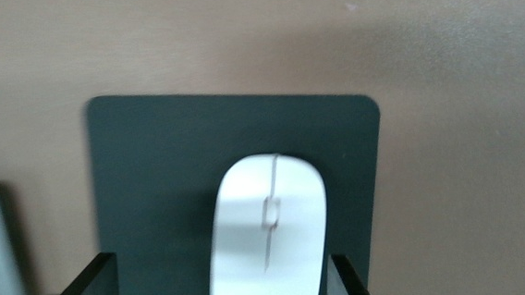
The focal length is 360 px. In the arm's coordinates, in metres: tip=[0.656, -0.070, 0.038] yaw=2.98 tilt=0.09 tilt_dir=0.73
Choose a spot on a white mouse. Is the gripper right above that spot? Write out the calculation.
White mouse: at (269, 245)
Spot straight below the gripper: (228, 248)
Offset right in the picture ≈ 0.022 m
Offset up in the picture ≈ 0.002 m
Picture right, in the arm's axes = (cos(yaw), sin(yaw)) = (cos(2.98), sin(2.98)) = (-0.987, 0.161)
Picture up, in the arm's axes = (-sin(yaw), cos(yaw)) = (-0.161, -0.987)
Move = offset right * picture right + offset up * picture up = 0.022 * (-0.987, 0.161) + 0.002 * (-0.161, -0.987) = (-0.022, 0.002) m
Goal = tip + move = (0.656, -0.070) + (-0.022, 0.002) = (0.634, -0.068) m
Distance to move = sqrt((-0.022)^2 + 0.002^2) = 0.022 m
Lined up (within 0.02 m)? 0.022 >= 0.02, so no
